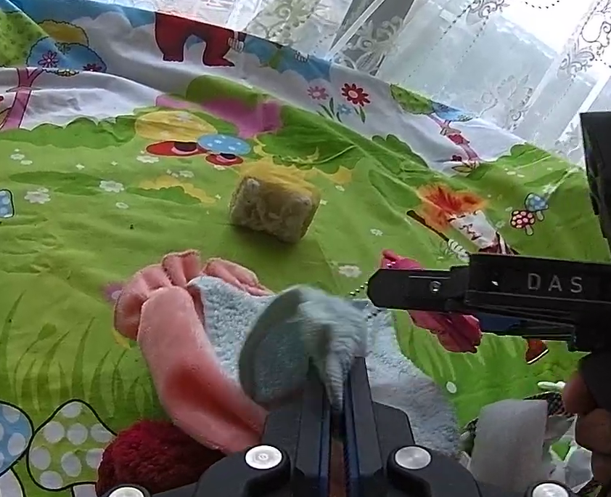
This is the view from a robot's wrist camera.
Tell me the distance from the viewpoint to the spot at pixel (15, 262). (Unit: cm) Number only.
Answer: 24.9
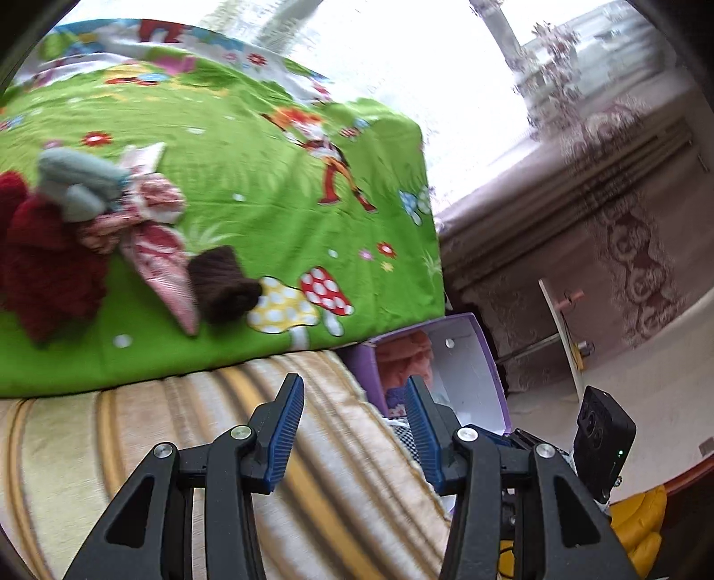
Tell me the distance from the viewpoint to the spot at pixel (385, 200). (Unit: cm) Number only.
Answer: 41.4
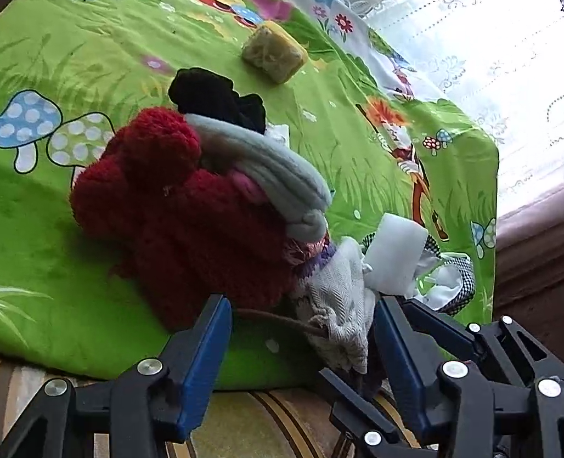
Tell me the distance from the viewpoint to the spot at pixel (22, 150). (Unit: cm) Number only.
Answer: 15.4
